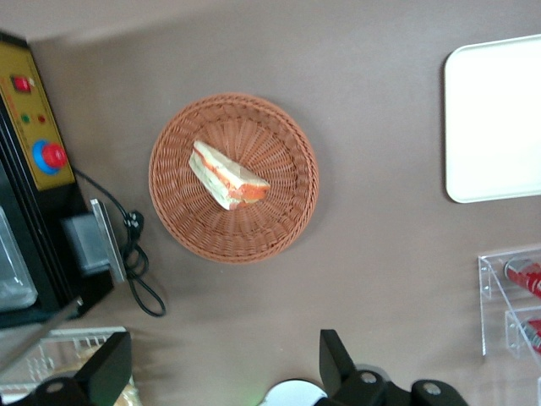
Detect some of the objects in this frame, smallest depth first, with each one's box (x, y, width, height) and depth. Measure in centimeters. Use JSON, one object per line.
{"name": "clear plastic container", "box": [0, 206, 37, 106], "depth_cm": 48.4}
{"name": "sandwich", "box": [189, 140, 81, 70], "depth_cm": 53.7}
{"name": "white tray", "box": [445, 35, 96, 168], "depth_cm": 56.3}
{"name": "brown wicker basket", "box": [150, 93, 169, 171], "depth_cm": 56.8}
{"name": "clear acrylic rack", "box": [478, 246, 63, 160], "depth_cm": 65.3}

